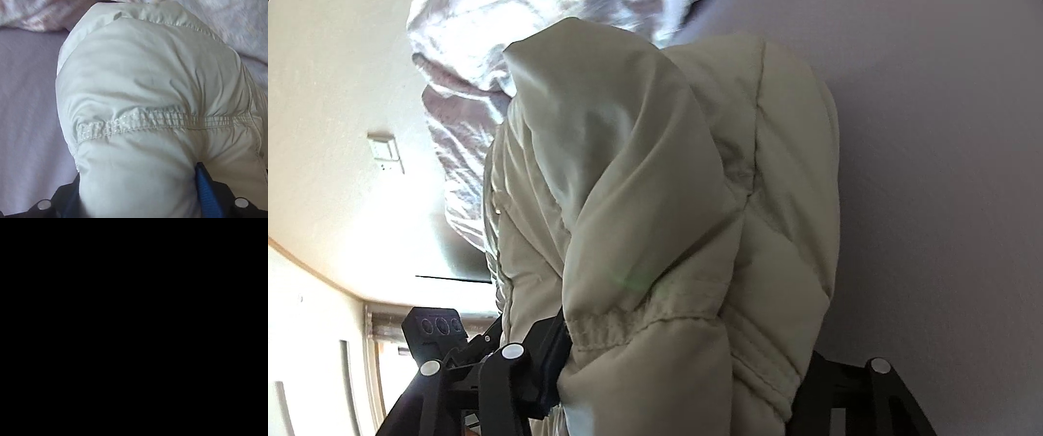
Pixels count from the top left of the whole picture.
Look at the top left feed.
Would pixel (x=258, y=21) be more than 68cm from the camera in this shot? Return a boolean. False
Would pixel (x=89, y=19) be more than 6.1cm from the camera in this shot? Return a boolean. True
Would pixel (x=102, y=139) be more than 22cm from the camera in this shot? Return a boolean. False
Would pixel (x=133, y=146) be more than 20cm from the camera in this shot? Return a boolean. False
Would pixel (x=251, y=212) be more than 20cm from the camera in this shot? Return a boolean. False
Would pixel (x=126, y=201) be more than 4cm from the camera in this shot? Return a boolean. True
